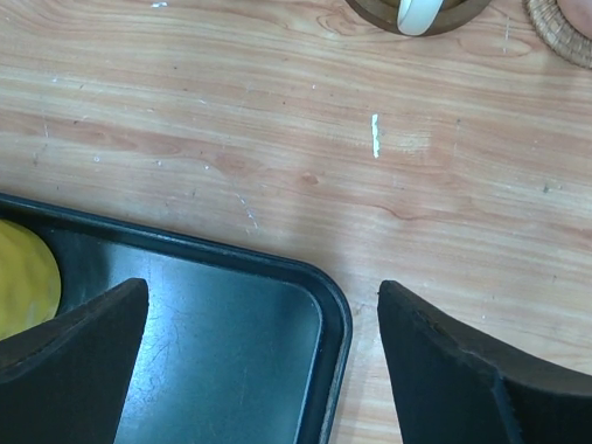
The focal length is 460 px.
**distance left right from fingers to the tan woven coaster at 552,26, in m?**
right 0.167 meters

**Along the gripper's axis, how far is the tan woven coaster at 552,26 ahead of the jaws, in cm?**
18.3 centimeters

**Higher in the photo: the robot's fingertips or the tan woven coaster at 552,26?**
the tan woven coaster at 552,26

